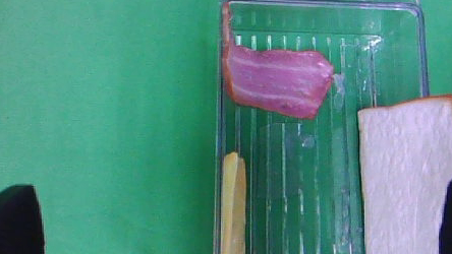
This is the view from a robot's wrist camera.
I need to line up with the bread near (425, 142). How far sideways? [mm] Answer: right: 104
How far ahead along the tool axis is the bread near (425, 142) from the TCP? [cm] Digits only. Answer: 14.8
